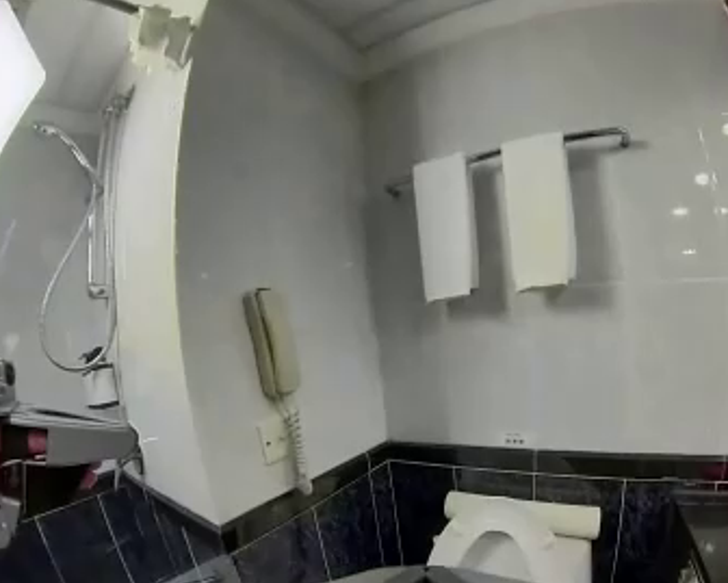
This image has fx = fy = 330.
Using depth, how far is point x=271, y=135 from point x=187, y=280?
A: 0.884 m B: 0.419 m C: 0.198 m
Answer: B
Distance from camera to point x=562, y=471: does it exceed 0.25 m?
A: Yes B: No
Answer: A
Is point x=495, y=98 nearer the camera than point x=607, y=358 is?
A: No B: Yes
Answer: A
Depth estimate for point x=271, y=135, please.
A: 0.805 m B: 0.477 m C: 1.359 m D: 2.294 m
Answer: A
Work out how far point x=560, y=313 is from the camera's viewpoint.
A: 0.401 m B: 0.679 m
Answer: B
